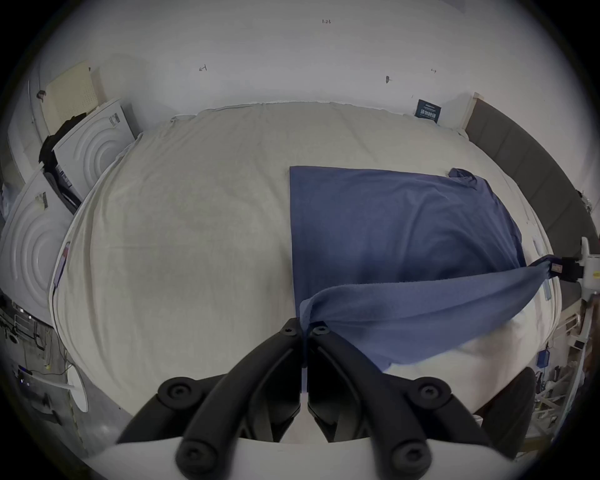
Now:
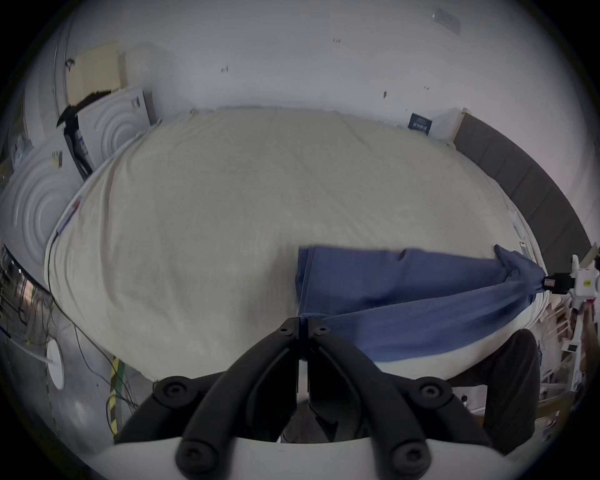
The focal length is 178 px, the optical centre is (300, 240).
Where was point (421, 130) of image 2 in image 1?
[429, 118]
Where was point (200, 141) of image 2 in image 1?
[171, 170]
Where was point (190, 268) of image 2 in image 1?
[172, 366]
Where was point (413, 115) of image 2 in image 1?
[420, 102]
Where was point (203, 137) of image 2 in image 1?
[175, 162]
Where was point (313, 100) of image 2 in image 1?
[306, 92]
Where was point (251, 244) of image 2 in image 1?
[226, 346]
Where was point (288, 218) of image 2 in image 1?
[265, 309]
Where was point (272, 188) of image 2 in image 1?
[245, 256]
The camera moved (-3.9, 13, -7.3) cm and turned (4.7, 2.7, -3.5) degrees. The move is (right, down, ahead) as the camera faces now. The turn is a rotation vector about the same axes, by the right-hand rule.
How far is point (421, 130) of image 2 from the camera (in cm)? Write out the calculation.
Same point in image 1: (429, 118)
Lens distortion: too large to triangulate
Depth ≈ 88.4 cm
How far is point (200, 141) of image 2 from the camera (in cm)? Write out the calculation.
Same point in image 1: (171, 170)
Lens distortion: too large to triangulate
Depth ≈ 43.7 cm
